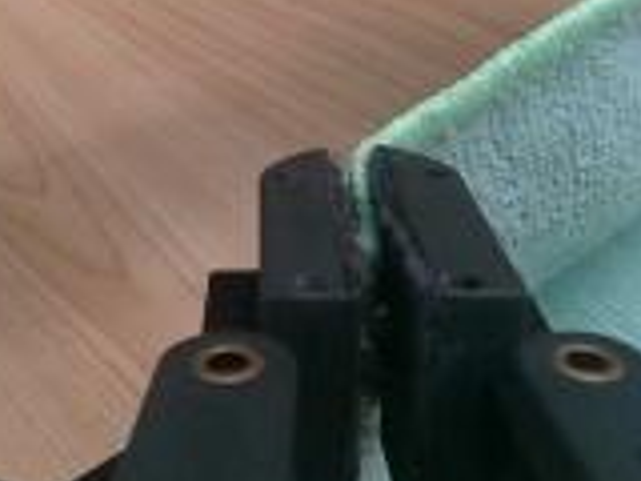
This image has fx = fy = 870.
The spot at pixel (458, 6) is at a depth of 0.266 meters.
Seen from the camera, of the spot at pixel (102, 366) and the spot at pixel (470, 294) the further one is the spot at pixel (102, 366).
In this image, the depth of the spot at pixel (422, 294) is roughly 0.078 meters.
Looking through the camera, the spot at pixel (170, 126) is about 0.240 meters away.
From the look of it, the spot at pixel (586, 54) is 0.131 meters from the camera.
The spot at pixel (474, 142) sits 0.119 meters from the camera.
